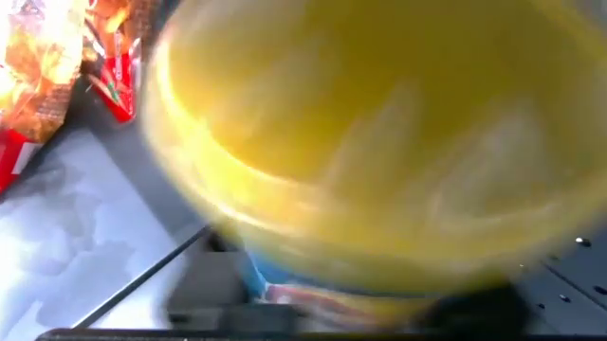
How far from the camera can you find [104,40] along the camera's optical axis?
27.8 cm

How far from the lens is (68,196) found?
0.279m

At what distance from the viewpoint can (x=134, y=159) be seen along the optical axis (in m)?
0.300

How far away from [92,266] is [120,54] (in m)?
0.192

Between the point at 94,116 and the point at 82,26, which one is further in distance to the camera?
the point at 94,116

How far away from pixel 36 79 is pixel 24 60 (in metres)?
0.016

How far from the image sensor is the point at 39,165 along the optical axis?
300mm

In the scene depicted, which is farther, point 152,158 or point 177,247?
point 152,158

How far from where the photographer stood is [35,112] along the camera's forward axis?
281 millimetres

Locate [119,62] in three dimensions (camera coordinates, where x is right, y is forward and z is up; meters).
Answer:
(-0.173, 0.298, 0.105)

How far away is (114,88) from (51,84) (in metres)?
0.049

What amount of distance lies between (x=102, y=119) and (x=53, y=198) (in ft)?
0.312

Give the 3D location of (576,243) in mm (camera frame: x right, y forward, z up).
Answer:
(146, 167, -37)

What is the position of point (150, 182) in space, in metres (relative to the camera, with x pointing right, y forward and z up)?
(-0.137, 0.285, -0.008)

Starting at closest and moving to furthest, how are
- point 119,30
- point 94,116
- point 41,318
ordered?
point 41,318 < point 119,30 < point 94,116

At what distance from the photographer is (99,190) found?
28.2 centimetres

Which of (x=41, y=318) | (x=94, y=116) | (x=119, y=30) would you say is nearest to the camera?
(x=41, y=318)

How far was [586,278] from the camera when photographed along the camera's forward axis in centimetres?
17.2

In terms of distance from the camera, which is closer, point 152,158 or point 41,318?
point 41,318

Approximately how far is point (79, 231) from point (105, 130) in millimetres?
113

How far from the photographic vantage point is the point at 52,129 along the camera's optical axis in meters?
0.303

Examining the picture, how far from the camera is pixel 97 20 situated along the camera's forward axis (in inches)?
10.24

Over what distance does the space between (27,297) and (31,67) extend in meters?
0.180
